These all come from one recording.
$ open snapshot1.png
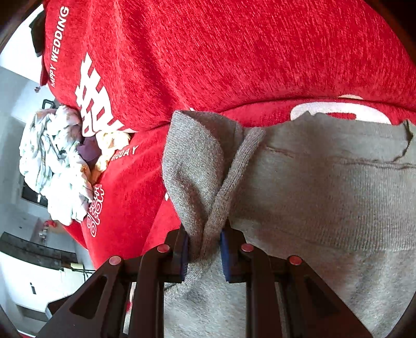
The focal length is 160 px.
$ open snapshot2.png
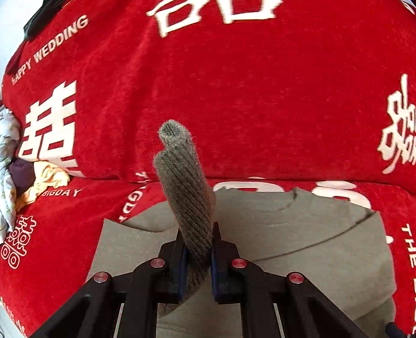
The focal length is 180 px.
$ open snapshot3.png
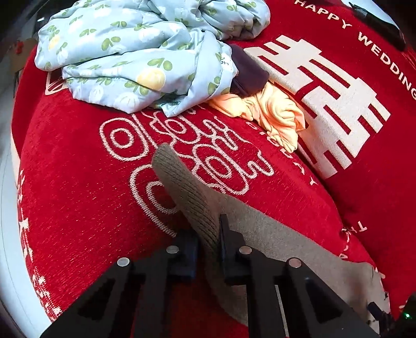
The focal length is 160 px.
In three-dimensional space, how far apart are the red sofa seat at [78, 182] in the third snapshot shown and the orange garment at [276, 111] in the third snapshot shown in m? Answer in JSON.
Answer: {"result_m": 0.339}
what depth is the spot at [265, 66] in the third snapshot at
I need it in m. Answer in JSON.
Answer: {"result_m": 0.273}
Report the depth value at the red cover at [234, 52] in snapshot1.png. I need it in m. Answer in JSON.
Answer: {"result_m": 0.118}
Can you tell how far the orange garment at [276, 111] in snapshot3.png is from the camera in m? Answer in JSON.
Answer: {"result_m": 0.288}
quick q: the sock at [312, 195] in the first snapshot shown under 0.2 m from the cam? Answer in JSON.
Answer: {"result": true}
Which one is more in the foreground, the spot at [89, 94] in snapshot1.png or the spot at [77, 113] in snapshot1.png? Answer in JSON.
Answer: {"result": "spot at [89, 94] in snapshot1.png"}
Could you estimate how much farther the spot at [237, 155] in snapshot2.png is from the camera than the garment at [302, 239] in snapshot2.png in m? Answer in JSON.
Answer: {"result_m": 0.073}
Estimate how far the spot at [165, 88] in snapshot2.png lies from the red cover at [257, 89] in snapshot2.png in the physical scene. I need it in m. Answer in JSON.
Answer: {"result_m": 0.148}
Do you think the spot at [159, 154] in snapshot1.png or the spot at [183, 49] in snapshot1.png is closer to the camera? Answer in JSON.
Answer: {"result": "spot at [183, 49] in snapshot1.png"}
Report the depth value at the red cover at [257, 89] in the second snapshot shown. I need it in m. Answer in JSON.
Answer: {"result_m": 0.248}
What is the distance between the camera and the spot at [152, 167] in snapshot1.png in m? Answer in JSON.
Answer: {"result_m": 0.324}
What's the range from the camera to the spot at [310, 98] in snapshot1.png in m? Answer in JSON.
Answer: {"result_m": 0.147}
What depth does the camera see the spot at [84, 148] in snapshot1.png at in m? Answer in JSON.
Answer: {"result_m": 0.465}
